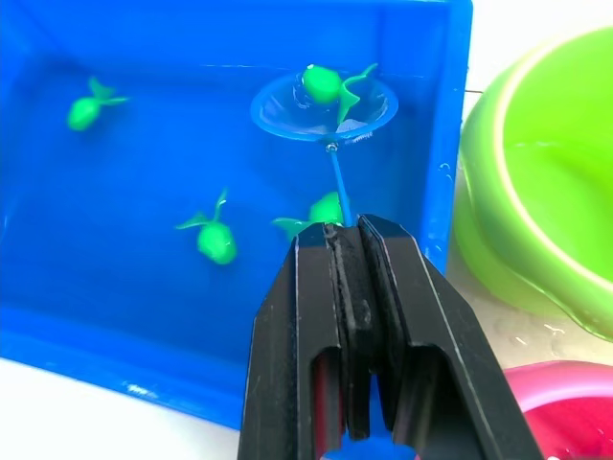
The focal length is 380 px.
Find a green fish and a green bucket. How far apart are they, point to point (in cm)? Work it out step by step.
Green fish: pixel (83, 114), depth ~ 23.1 cm
Green bucket: pixel (552, 167), depth ~ 19.8 cm
Offset across the image ~ 27.2 cm
Depth offset = 23.1 - 19.8 = 3.3 cm
Distance = sqrt(offset across the image**2 + depth offset**2) = sqrt(27.2**2 + 3.3**2) = 27.4 cm
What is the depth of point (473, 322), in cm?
6.1
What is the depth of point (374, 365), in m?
0.06
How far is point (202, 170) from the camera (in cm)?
21.3
